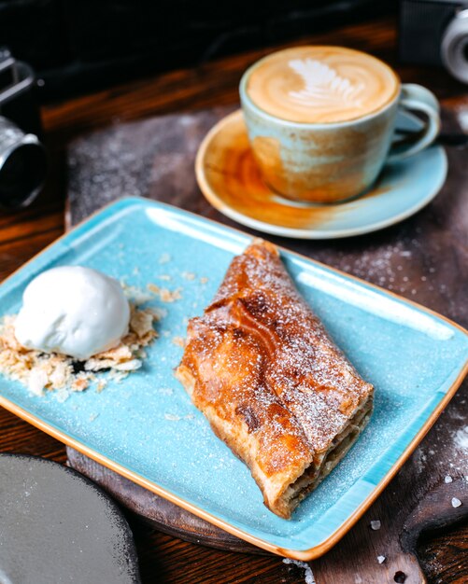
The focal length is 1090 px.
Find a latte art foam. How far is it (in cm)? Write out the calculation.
Pixel: (321, 84)
Opposite edges: (247, 84), (398, 84)
Apparent size = 398 − 247 = 151 px
Physical size ≈ 9.1 cm
Depth = focal length × physical size / apparent size = 1090 × 9.1 / 151 = 65.7 cm
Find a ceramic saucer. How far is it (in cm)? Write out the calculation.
Pixel: (302, 218)
Opposite edges: (197, 179), (434, 196)
Apparent size = √((434 − 197)² + (196 − 179)²) = 238 px
Physical size ≈ 14.7 cm
Depth = focal length × physical size / apparent size = 1090 × 14.7 / 238 = 67.3 cm
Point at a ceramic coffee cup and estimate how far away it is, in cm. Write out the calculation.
Pixel: (328, 121)
Opposite edges: (246, 121), (438, 119)
Apparent size = √((438 − 246)² + (121 − 119)²) = 192 px
Physical size ≈ 11.5 cm
Depth = focal length × physical size / apparent size = 1090 × 11.5 / 192 = 65.3 cm
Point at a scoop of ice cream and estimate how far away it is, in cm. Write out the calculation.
Pixel: (72, 312)
Opposite edges: (17, 317), (129, 308)
Apparent size = √((129 − 17)² + (317 − 308)²) = 112 px
Physical size ≈ 5.9 cm
Depth = focal length × physical size / apparent size = 1090 × 5.9 / 112 = 57.4 cm
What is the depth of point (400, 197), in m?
0.669
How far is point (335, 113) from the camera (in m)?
0.636
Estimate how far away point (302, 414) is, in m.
0.521
